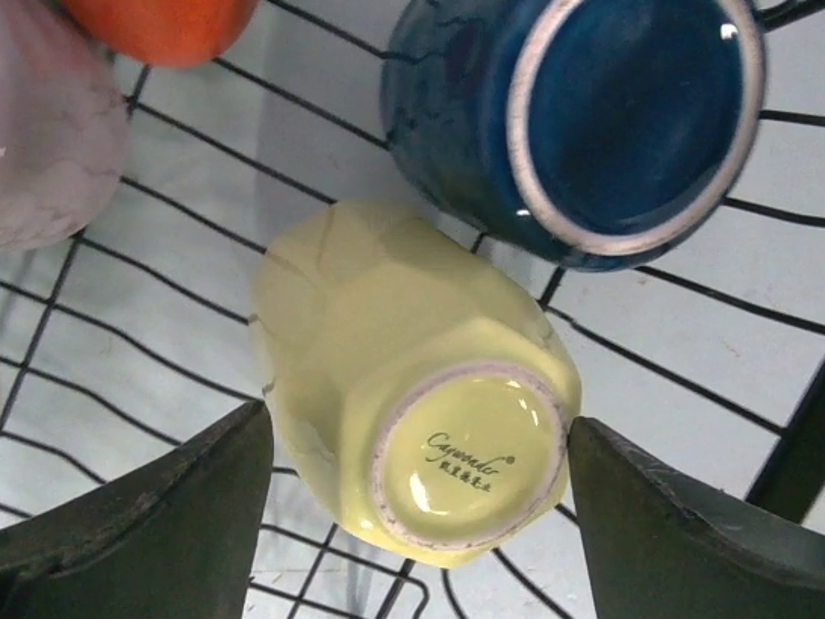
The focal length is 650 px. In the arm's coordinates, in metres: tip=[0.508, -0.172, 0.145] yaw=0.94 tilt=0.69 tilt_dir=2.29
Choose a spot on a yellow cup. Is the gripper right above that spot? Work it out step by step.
Yellow cup: pixel (421, 391)
Spot straight below the gripper: (415, 432)
Error right in the image ≈ 0.001 m
Error up in the image ≈ 0.013 m
Image right, in the arm's axes = (cos(yaw), sin(yaw)) = (cos(0.94), sin(0.94)) = (0.590, 0.808)
Image up, in the arm's axes = (-sin(yaw), cos(yaw)) = (-0.808, 0.590)
Move = error right * image right + error up * image up = 0.001 * (0.590, 0.808) + 0.013 * (-0.808, 0.590) = (-0.010, 0.008) m
New position = tip + move = (0.508, -0.172) + (-0.010, 0.008) = (0.498, -0.164) m
Length of the move = sqrt((-0.010)^2 + 0.008^2) = 0.013 m
Lined up (within 0.02 m)? 0.013 < 0.02, so yes
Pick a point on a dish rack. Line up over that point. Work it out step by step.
Dish rack: pixel (737, 356)
Spot straight below the gripper: (415, 432)
Error right in the image ≈ 0.178 m
Error up in the image ≈ -0.018 m (as if seen from straight overhead; perspective puts the point's pixel above the landing spot)
Image right, in the arm's axes = (cos(yaw), sin(yaw)) = (cos(0.94), sin(0.94)) = (0.590, 0.808)
Image up, in the arm's axes = (-sin(yaw), cos(yaw)) = (-0.808, 0.590)
Move = error right * image right + error up * image up = 0.178 * (0.590, 0.808) + (-0.018) * (-0.808, 0.590) = (0.120, 0.133) m
New position = tip + move = (0.508, -0.172) + (0.120, 0.133) = (0.628, -0.039) m
Length of the move = sqrt(0.120^2 + 0.133^2) = 0.179 m
Lined up before moving (within 0.02 m)? 0.179 >= 0.02, so no
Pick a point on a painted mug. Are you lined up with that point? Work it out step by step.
Painted mug: pixel (572, 96)
Spot straight below the gripper: (415, 432)
Error right in the image ≈ 0.041 m
Error up in the image ≈ 0.077 m
Image right, in the arm's axes = (cos(yaw), sin(yaw)) = (cos(0.94), sin(0.94)) = (0.590, 0.808)
Image up, in the arm's axes = (-sin(yaw), cos(yaw)) = (-0.808, 0.590)
Move = error right * image right + error up * image up = 0.041 * (0.590, 0.808) + 0.077 * (-0.808, 0.590) = (-0.038, 0.079) m
New position = tip + move = (0.508, -0.172) + (-0.038, 0.079) = (0.470, -0.093) m
Length of the move = sqrt((-0.038)^2 + 0.079^2) = 0.088 m
Lined up (within 0.02 m)? 0.088 >= 0.02, so no
